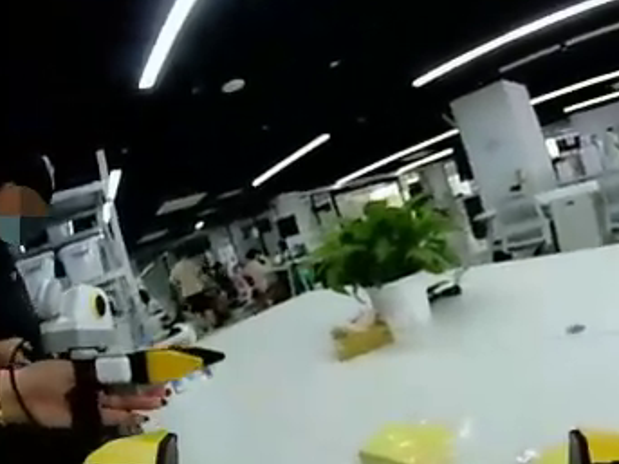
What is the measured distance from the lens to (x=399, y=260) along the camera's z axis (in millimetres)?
871

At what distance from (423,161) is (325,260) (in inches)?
196.26

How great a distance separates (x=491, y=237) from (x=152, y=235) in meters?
4.912

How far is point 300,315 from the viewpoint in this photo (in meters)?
1.576

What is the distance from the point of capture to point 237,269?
5.778 meters

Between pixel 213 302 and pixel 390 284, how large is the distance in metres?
5.209

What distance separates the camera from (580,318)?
551 mm

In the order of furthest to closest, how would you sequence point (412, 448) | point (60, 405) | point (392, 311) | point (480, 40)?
point (480, 40)
point (392, 311)
point (412, 448)
point (60, 405)

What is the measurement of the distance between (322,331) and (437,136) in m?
5.031

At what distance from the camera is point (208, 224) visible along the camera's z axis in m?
5.995

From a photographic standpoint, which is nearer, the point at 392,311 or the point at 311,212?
the point at 392,311

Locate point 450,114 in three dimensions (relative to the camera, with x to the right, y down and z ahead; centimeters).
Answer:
(216.6, -191.8, 557.6)

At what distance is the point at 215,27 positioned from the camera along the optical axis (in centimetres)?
265.7

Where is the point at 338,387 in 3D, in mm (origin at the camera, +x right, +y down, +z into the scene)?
(50, 301, 696)

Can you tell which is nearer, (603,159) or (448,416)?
(448,416)

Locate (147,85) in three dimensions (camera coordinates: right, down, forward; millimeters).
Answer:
(-1344, -1190, 2738)

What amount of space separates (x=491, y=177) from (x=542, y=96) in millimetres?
1886

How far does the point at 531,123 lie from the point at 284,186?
4054mm

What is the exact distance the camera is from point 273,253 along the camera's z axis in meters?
5.802

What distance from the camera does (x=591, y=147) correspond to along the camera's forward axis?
451.2 cm

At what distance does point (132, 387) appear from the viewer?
0.318 metres

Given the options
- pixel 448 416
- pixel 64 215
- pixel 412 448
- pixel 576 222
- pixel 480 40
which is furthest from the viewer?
pixel 480 40

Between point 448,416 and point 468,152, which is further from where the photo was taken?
point 468,152
